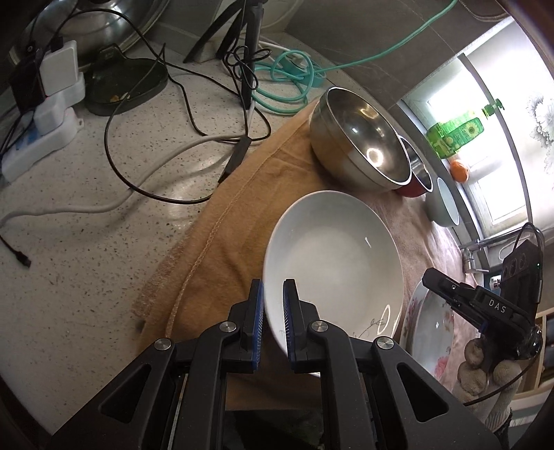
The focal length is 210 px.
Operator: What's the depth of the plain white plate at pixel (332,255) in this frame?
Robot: 21.5 centimeters
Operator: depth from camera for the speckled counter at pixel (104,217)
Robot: 15.6 centimeters
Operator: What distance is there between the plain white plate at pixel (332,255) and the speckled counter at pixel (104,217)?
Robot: 23.4 centimeters
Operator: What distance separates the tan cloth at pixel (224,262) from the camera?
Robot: 16.5 centimeters
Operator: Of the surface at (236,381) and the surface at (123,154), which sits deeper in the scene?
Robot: The surface at (123,154)
